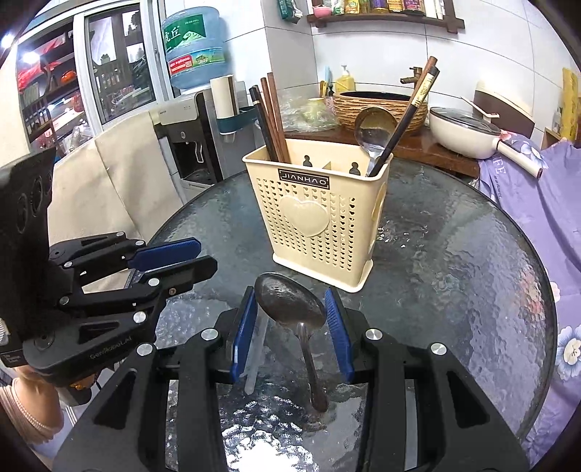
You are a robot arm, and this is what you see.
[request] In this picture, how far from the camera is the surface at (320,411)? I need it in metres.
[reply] 0.163 m or so.
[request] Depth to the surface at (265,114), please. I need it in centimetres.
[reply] Estimated at 23.5 cm.
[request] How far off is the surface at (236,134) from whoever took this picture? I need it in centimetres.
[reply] The camera is 89.8 cm from the surface at (236,134).
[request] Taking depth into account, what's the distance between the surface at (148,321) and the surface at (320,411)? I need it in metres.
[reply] About 0.177 m apart.
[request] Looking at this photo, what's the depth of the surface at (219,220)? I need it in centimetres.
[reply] That's 42.4 cm.
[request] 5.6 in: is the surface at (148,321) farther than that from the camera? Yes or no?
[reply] No
